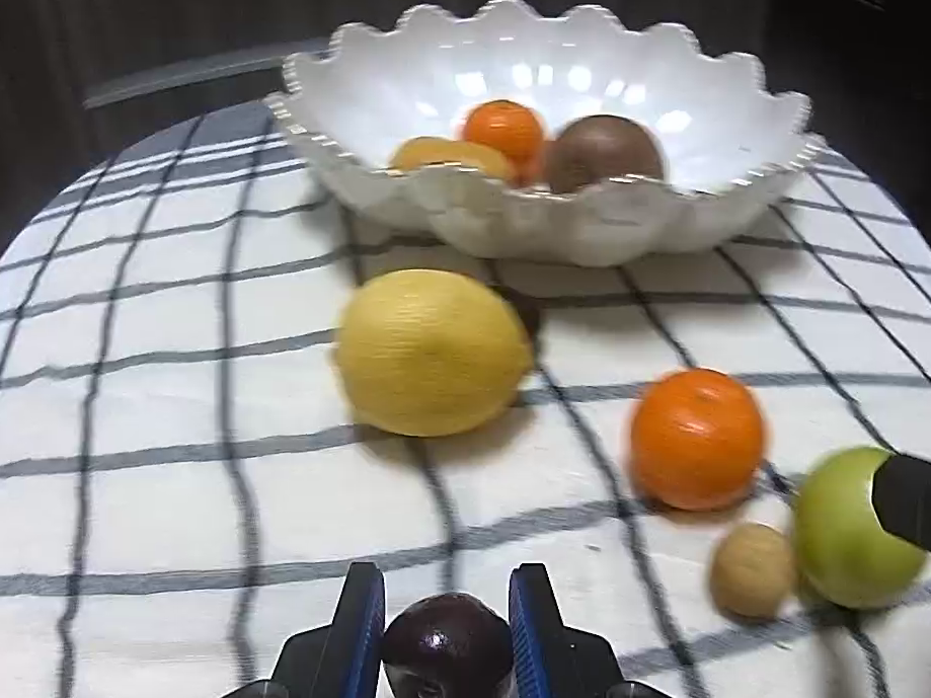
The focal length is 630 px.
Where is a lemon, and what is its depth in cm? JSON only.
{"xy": [431, 352], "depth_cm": 18.1}
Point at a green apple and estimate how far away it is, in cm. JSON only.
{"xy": [839, 537], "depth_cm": 14.4}
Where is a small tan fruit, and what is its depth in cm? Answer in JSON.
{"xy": [755, 569], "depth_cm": 15.4}
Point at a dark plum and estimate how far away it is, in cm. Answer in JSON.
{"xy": [449, 664], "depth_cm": 10.8}
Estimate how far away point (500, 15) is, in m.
0.373
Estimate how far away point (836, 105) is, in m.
0.595
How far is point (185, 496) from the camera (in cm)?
20.0
